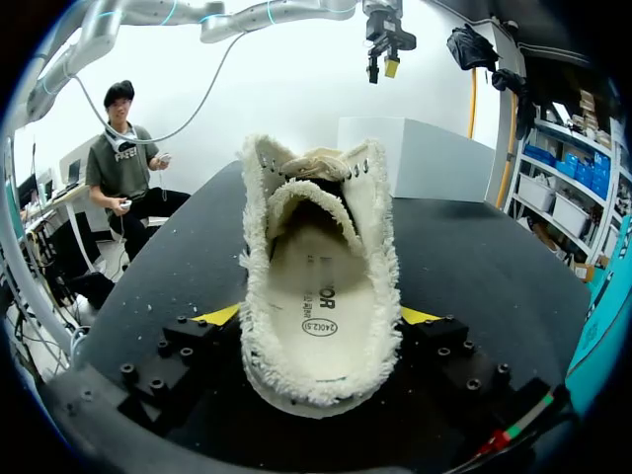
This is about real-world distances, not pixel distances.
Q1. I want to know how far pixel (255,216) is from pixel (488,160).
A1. 51.0 cm

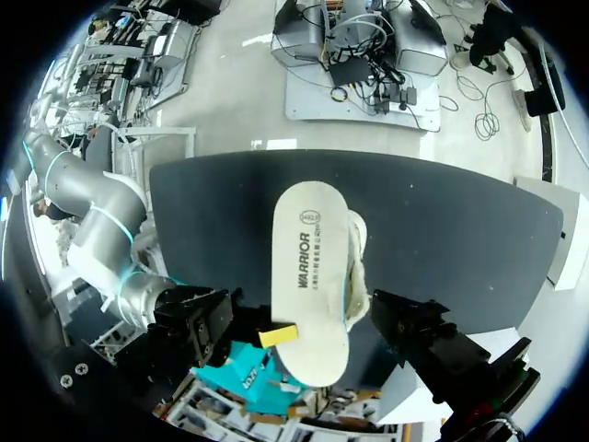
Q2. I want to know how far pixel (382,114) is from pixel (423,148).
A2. 28.4 cm

